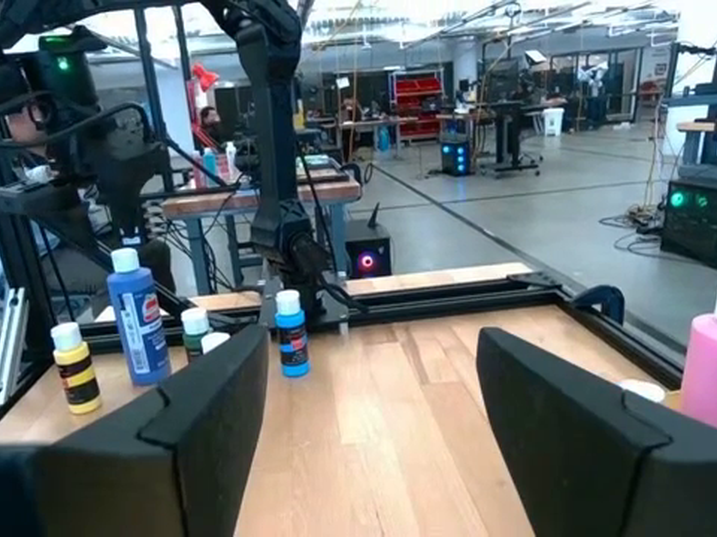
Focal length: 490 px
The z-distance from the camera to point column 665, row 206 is 343 centimetres.
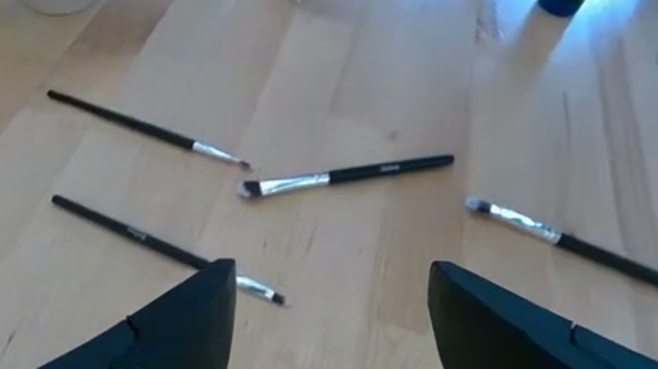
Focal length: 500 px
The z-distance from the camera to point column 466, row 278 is 10 centimetres.
